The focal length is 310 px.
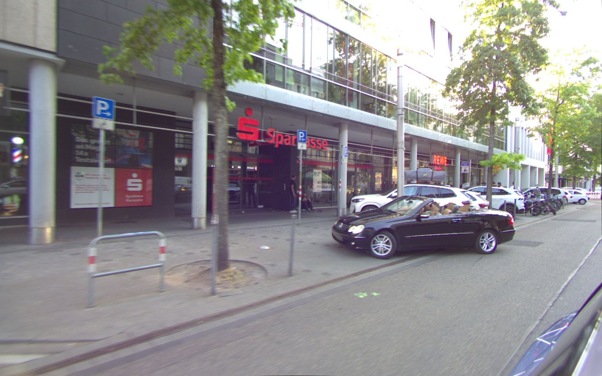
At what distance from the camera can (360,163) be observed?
20.7m

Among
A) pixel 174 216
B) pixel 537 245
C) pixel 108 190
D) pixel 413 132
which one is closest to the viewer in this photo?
pixel 537 245

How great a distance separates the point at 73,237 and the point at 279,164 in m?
9.91

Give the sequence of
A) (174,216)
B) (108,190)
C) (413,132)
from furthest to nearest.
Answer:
(413,132) → (174,216) → (108,190)

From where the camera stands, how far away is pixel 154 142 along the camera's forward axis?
36.4 ft

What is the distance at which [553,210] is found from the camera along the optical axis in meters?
18.5

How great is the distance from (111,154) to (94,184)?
1046 mm

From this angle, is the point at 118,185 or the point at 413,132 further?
the point at 413,132

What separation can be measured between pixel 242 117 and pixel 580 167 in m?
39.7

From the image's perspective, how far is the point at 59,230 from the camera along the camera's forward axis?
323 inches

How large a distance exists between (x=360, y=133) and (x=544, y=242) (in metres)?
9.24

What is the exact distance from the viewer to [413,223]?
6941 millimetres

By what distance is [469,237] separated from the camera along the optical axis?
728cm

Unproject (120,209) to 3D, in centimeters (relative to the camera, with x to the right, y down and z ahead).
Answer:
(-590, 82, 1042)

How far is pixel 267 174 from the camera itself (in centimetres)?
1681

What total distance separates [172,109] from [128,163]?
2430 millimetres

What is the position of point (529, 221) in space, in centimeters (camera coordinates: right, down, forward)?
(1057, 164, 1416)

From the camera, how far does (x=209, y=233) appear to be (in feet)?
28.6

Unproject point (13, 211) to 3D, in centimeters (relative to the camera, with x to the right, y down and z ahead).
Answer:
(-804, 74, 882)

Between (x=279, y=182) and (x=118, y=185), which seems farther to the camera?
(x=279, y=182)

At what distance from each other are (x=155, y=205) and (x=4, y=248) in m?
5.00

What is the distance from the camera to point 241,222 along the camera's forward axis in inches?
427

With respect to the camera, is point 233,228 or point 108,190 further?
point 108,190
